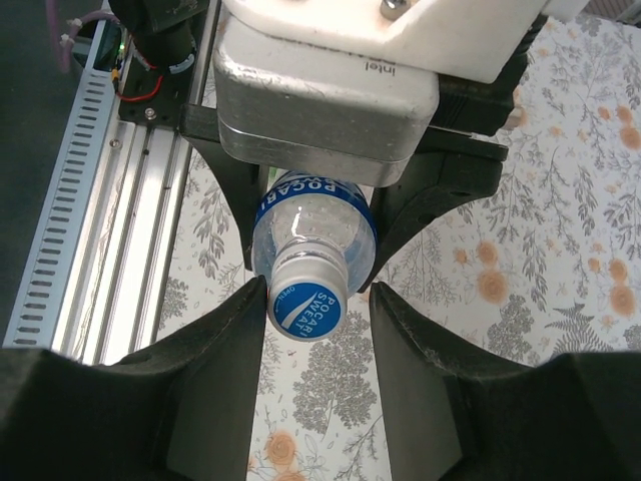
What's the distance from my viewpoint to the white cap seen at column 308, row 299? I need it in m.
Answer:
about 0.141 m
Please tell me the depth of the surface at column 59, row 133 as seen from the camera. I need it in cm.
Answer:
about 42.7 cm
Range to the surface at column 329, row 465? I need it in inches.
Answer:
about 15.5 in
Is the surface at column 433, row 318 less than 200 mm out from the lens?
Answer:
no
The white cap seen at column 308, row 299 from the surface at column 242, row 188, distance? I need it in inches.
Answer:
about 2.4 in
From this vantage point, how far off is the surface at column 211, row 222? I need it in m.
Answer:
about 0.435 m
